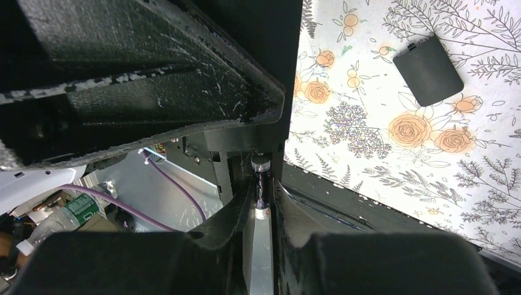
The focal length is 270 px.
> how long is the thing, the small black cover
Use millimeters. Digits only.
59
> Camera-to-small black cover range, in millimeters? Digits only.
237
